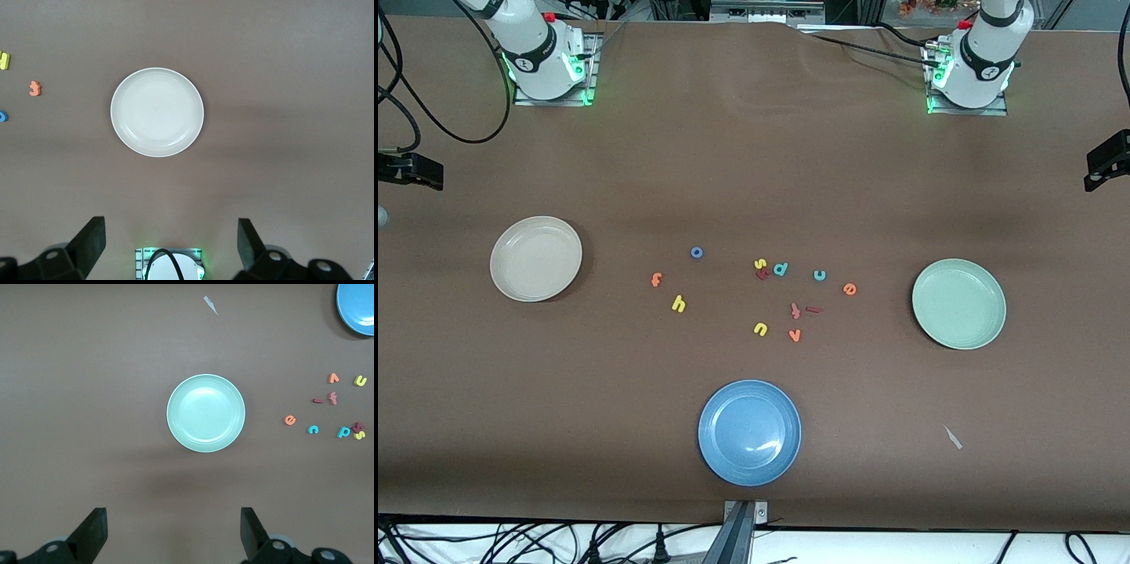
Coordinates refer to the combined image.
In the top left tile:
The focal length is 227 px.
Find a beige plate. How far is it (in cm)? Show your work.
Pixel: (156, 113)
Edges: (110, 112), (204, 112)
Apparent size = 204 − 110 = 94 px
Real size ≈ 19.9 cm
Distance from the camera = focal length × real size ÷ apparent size = 227 × 19.9 ÷ 94 = 48.1 cm
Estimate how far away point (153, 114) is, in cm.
50.3
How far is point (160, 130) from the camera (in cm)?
51.8
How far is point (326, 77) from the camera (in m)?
0.501
